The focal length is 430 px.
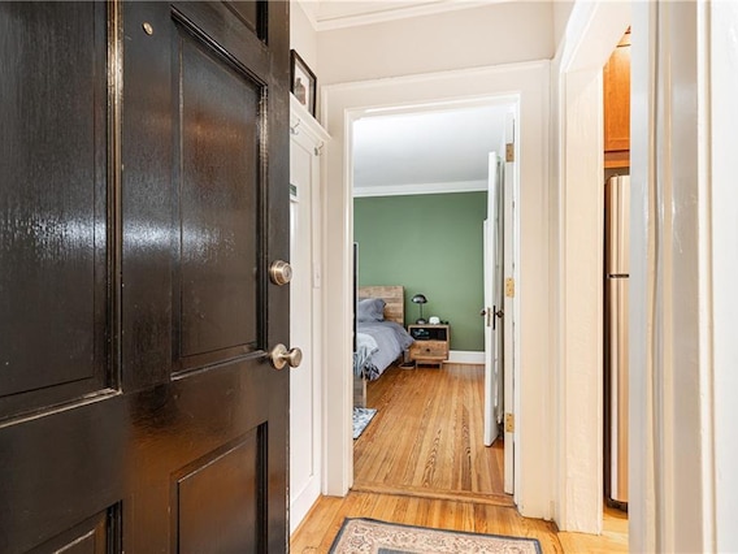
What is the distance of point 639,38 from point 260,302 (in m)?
0.95

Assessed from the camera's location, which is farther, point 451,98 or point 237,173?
point 451,98

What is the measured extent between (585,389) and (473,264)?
4.23 m

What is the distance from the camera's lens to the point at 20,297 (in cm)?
49

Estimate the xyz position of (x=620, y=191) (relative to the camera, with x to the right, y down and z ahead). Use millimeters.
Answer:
(1226, -416, 2161)

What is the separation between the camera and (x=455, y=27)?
219 centimetres

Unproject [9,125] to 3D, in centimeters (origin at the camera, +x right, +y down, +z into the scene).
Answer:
(-42, -18, 48)

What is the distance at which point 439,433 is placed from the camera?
333 cm

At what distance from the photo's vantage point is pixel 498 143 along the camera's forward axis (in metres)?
4.41

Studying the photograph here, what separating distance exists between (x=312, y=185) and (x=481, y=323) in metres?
4.42

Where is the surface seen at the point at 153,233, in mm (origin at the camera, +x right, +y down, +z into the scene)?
(-349, -71, 684)

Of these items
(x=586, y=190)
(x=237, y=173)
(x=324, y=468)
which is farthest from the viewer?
(x=324, y=468)

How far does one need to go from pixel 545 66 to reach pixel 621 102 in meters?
0.51

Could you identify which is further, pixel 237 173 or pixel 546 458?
pixel 546 458

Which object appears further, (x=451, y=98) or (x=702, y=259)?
(x=451, y=98)

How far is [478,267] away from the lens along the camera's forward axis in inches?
238

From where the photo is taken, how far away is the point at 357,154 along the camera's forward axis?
15.4ft

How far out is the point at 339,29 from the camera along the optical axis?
2321 mm

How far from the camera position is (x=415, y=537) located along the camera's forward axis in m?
1.92

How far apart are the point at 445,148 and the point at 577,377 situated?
3205mm

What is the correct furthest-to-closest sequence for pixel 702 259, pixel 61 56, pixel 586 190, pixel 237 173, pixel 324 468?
pixel 324 468 > pixel 586 190 > pixel 237 173 > pixel 702 259 > pixel 61 56

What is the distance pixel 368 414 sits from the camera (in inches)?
149

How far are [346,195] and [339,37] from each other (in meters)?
0.87
